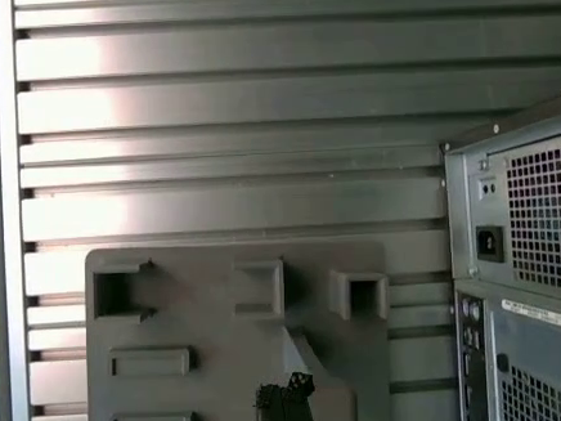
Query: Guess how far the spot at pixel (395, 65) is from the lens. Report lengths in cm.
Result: Approximately 39.0cm
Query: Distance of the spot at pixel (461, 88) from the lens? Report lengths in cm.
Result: Approximately 39.1cm
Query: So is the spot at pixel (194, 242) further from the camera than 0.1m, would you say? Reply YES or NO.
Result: YES
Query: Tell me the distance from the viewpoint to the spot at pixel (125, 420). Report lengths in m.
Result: Approximately 0.350m
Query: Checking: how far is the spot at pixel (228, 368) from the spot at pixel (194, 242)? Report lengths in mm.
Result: Approximately 94mm
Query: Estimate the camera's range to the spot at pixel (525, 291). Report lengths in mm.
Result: Approximately 310mm
